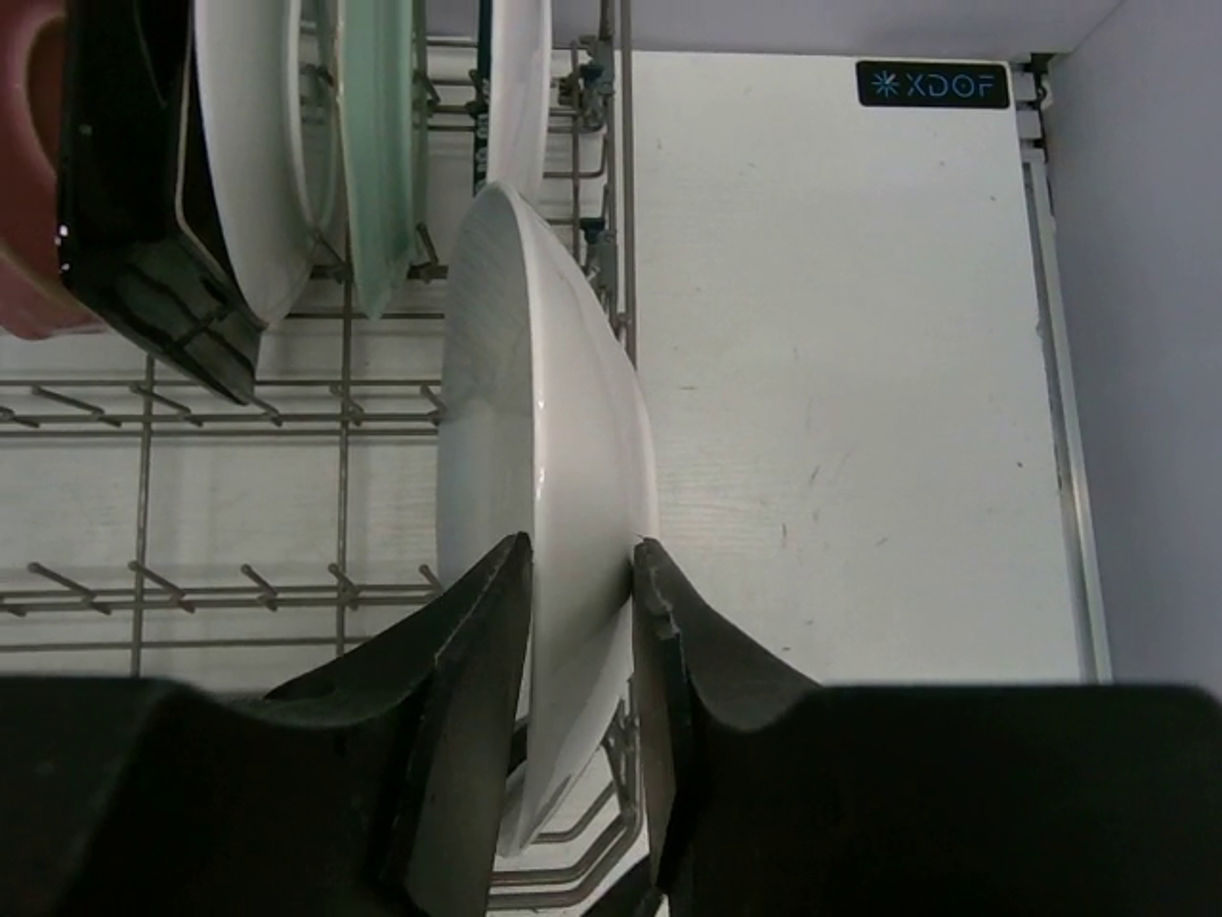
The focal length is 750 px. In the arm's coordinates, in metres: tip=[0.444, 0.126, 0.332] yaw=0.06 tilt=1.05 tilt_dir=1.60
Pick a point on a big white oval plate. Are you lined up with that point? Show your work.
Big white oval plate: at (249, 39)
Going straight down, the gripper lands at: (580, 553)
Offset right in the picture ≈ -0.123 m
Offset up in the picture ≈ 0.189 m
Picture right, in the arm's axes = (cos(yaw), sin(yaw)) = (cos(0.06), sin(0.06)) = (0.998, 0.060)
Picture up, in the arm's axes = (-sin(yaw), cos(yaw)) = (-0.060, 0.998)
Move = offset right × picture right + offset up × picture up = -0.123 × (0.998, 0.060) + 0.189 × (-0.060, 0.998) = (-0.134, 0.181) m
New position = tip + move = (0.444, 0.126) + (-0.134, 0.181) = (0.310, 0.307) m
Distance to move = √((-0.134)² + 0.181²) = 0.225 m
Lined up (within 0.02 m)? 0.225 ≥ 0.02, so no
